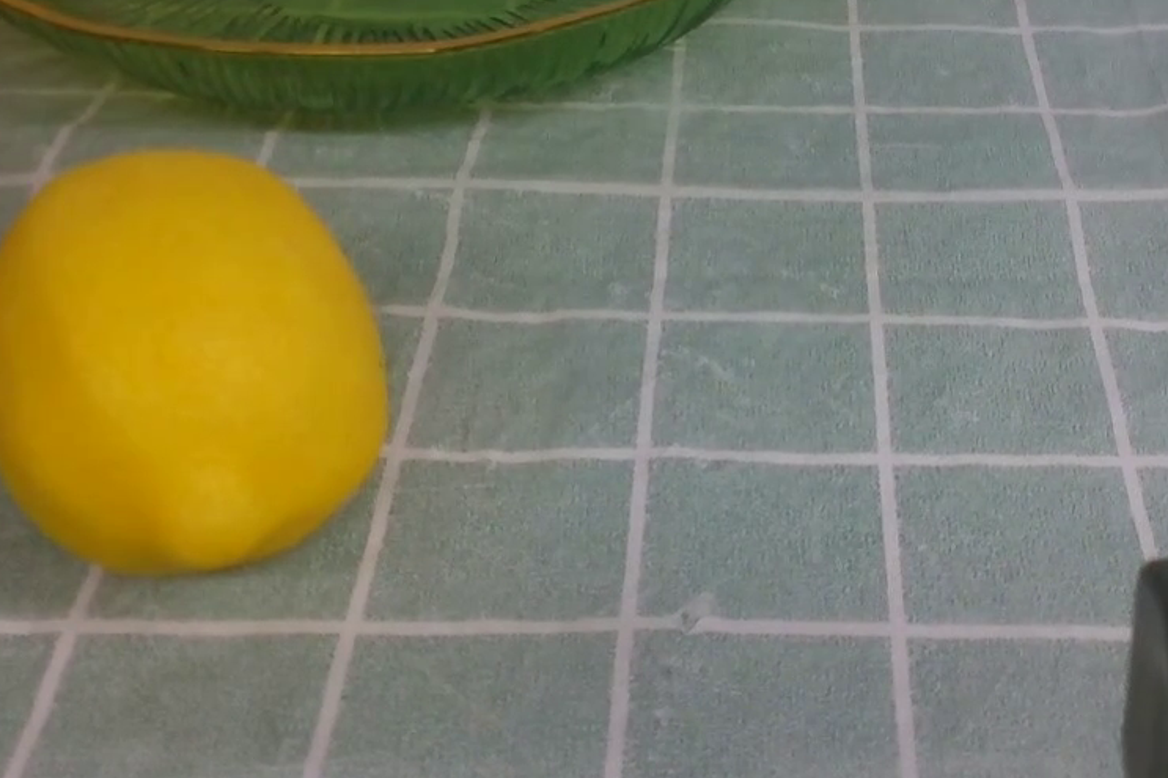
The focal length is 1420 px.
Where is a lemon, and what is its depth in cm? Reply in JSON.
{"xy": [176, 355], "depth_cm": 23.1}
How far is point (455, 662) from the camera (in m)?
0.248
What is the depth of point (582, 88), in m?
0.375
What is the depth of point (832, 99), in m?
0.375
